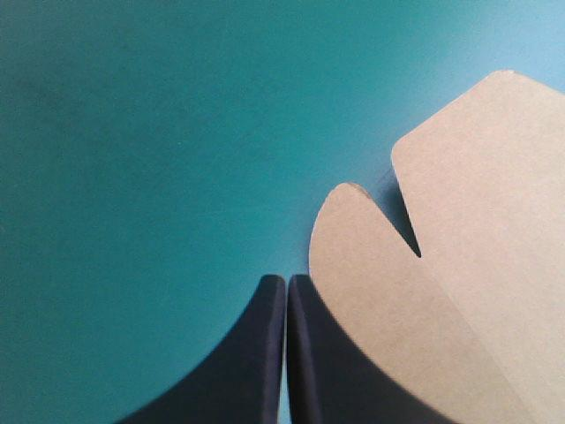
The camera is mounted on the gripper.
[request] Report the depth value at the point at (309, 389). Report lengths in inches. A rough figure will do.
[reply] 3
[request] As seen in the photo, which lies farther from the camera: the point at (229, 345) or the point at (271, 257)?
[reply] point at (271, 257)
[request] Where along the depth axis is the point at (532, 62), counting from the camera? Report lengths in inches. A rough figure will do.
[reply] 19
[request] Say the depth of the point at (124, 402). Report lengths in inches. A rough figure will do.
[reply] 15
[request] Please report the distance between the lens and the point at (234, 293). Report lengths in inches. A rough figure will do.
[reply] 16
